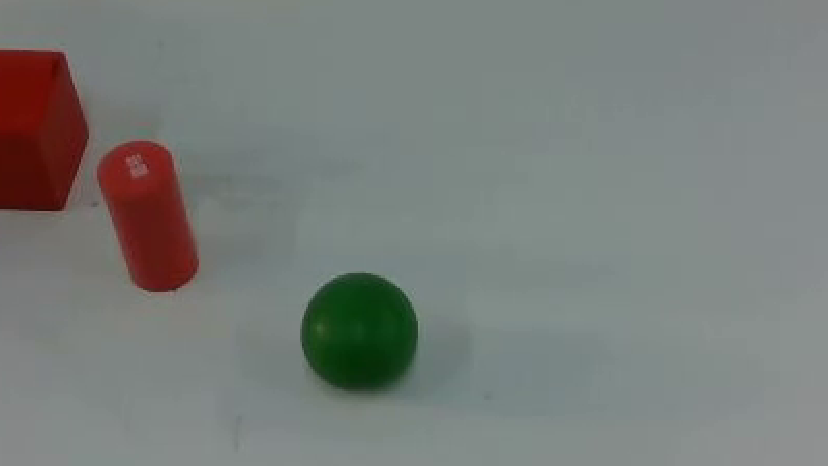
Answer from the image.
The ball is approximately 0.044 metres in width.
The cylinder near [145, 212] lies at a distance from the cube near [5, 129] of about 0.077 metres.
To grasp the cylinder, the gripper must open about 0.029 metres.
